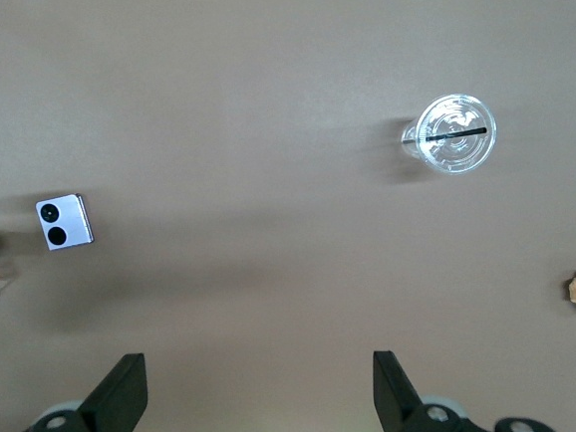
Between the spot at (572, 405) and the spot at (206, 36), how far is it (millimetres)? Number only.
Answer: 884
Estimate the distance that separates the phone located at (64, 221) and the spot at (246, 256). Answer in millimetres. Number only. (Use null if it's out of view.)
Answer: 311
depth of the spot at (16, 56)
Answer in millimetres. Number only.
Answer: 614
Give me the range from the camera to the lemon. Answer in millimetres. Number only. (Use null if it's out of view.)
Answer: null
